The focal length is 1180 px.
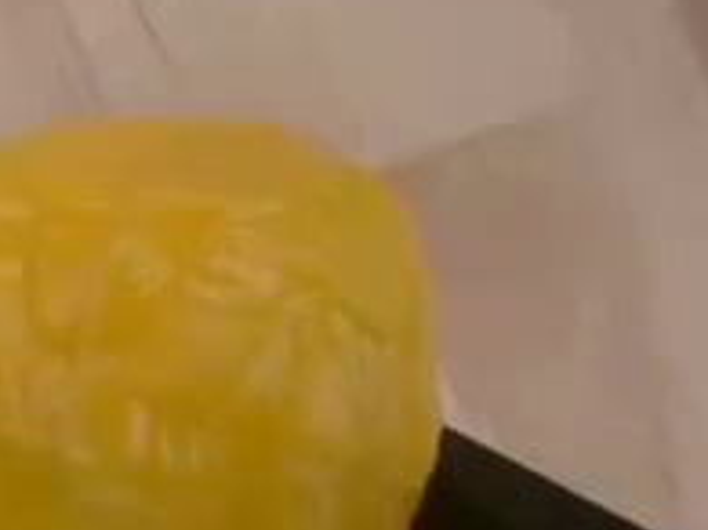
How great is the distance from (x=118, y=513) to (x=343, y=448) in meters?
0.016

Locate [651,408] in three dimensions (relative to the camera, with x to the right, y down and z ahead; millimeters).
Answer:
(58, 29, 265)

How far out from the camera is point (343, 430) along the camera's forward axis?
0.085m

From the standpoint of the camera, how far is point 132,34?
0.804ft

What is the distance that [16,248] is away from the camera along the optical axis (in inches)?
3.22

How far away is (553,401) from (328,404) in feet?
0.603

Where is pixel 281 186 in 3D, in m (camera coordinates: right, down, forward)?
(-0.006, -0.006, 0.088)

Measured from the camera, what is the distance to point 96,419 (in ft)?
0.262

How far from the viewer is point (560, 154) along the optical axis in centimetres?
25.4

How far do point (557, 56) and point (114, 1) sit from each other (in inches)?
3.52

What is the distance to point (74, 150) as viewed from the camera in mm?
88

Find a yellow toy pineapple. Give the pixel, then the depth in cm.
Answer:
[150, 455], 8.1 cm

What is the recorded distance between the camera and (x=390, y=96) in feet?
0.822

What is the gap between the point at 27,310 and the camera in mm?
80
